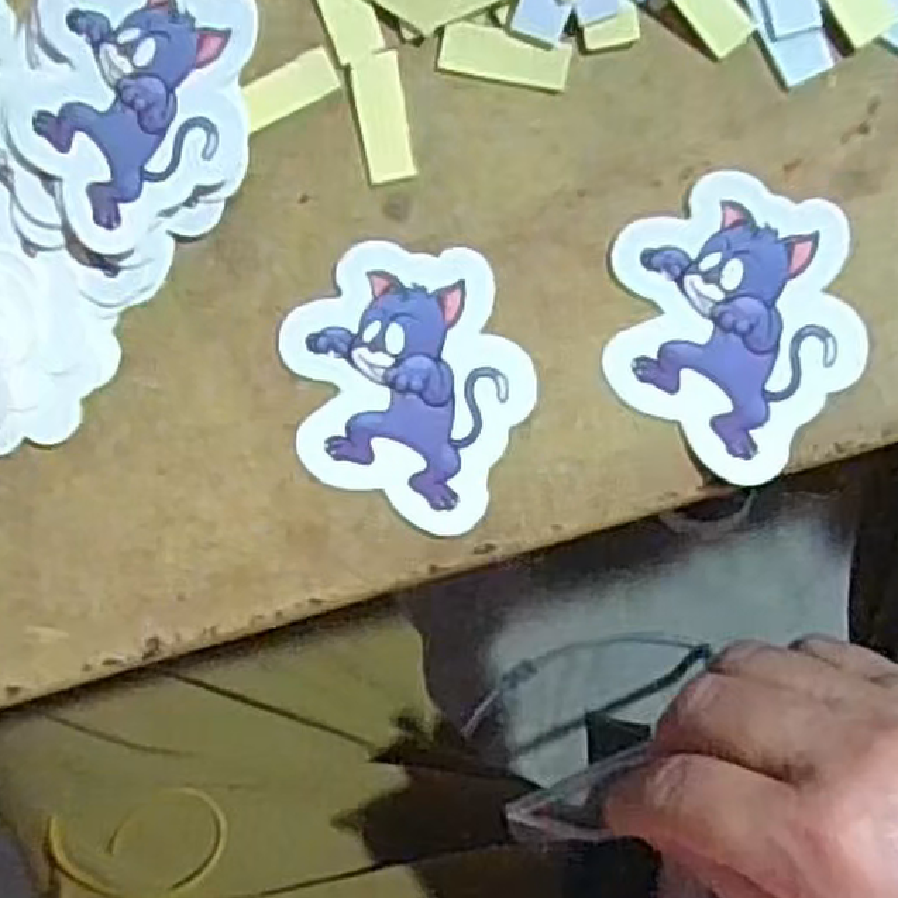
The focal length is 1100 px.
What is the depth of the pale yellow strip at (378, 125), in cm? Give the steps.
Opposite edges: (370, 53), (393, 182)
Actual span: about 2.9 cm
Span in pixels = sqrt((393 - 370)^2 + (182 - 53)^2) = 131 px
Depth = focal length * actual span / span in pixels = 1100 * 2.9 / 131 = 24.4 cm
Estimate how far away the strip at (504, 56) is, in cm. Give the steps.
Opposite edges: (440, 44), (569, 70)
Actual span: about 2.9 cm
Span in pixels = sqrt((569 - 440)^2 + (70 - 44)^2) = 132 px
Depth = focal length * actual span / span in pixels = 1100 * 2.9 / 132 = 24.2 cm
